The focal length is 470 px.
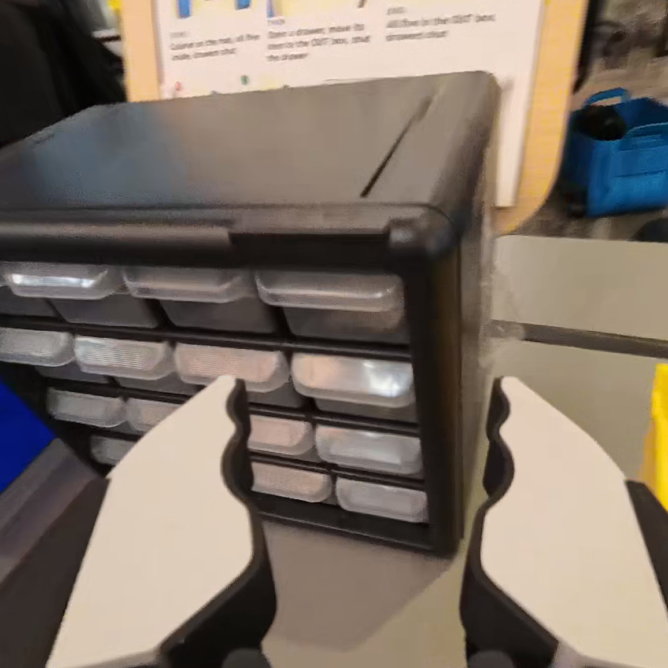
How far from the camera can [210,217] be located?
0.167 meters

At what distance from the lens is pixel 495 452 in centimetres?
9.4

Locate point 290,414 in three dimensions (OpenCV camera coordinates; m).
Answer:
(-0.021, 0.043, 0.231)

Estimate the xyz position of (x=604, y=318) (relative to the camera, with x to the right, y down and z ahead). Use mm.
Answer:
(241, -9, 401)

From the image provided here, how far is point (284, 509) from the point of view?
0.294 metres

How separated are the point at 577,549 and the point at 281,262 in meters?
0.120

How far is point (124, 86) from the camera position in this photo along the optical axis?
4.645 feet

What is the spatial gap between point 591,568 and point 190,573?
0.061 metres

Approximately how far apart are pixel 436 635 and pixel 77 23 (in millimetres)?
1573

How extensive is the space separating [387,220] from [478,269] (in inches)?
3.55

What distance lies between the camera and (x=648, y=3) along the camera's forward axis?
415.6 cm

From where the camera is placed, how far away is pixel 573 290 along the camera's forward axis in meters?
0.440

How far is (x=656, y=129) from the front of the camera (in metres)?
1.642

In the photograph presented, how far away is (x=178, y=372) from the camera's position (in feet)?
0.738

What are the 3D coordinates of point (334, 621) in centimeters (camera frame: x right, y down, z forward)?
(0.1, 17.0, 24.7)

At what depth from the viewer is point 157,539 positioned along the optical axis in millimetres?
74
